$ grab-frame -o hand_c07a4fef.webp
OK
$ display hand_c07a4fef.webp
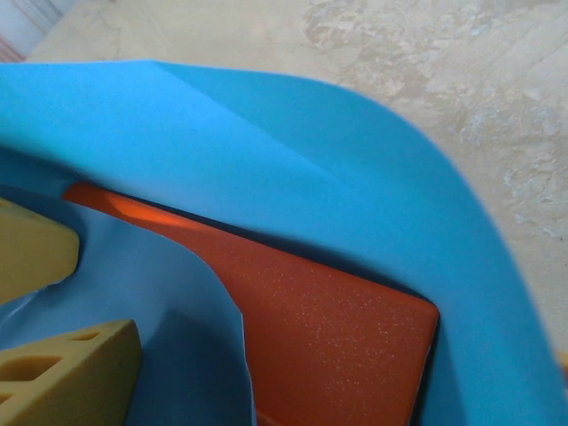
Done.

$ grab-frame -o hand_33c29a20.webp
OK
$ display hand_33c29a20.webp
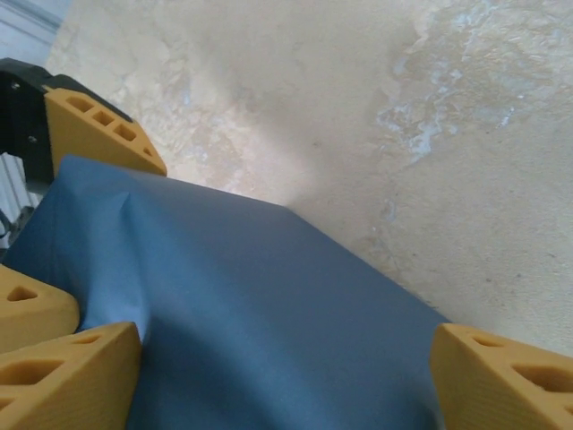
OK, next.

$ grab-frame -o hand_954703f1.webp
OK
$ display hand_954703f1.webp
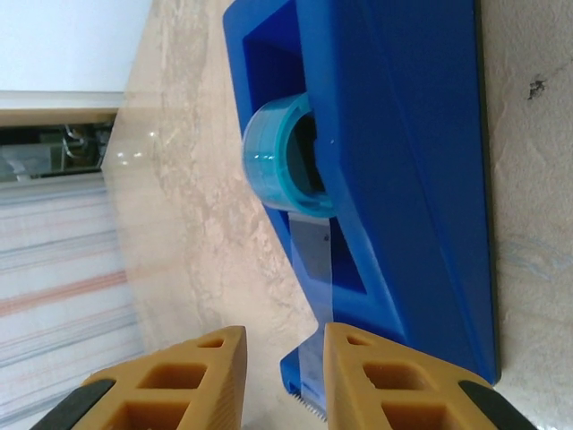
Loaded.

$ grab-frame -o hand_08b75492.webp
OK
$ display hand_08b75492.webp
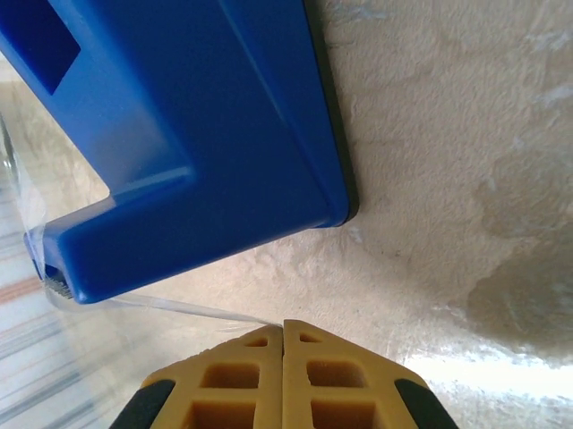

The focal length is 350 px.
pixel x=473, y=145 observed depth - 2.8 inches
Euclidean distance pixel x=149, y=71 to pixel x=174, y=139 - 0.5 inches
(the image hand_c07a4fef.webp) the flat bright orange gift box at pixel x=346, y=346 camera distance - 3.5 inches
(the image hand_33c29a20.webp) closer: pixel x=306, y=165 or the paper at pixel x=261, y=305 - the paper at pixel x=261, y=305
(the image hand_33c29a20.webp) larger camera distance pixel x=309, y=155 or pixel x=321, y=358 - pixel x=309, y=155
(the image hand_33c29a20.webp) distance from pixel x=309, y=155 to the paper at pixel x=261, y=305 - 6.7 inches
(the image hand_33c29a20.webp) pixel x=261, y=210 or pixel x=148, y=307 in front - pixel x=148, y=307
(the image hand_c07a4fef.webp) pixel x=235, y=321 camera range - 3.7 inches
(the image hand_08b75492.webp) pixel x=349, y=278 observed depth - 4.2 inches
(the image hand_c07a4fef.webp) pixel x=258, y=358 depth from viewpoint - 3.6 inches
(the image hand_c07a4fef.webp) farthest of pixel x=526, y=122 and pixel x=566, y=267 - pixel x=526, y=122
